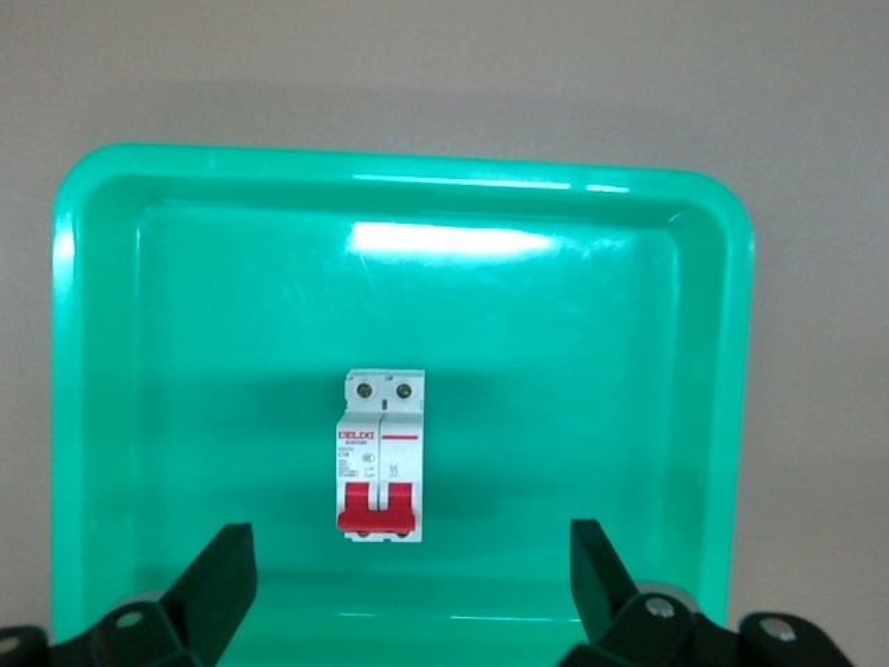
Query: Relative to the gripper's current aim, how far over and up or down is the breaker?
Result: 0.017 m to the left / 0.014 m up
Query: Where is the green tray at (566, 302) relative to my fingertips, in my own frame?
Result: 0.075 m to the right / 0.063 m up / 0.129 m forward
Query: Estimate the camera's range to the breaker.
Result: approx. 0.229 m
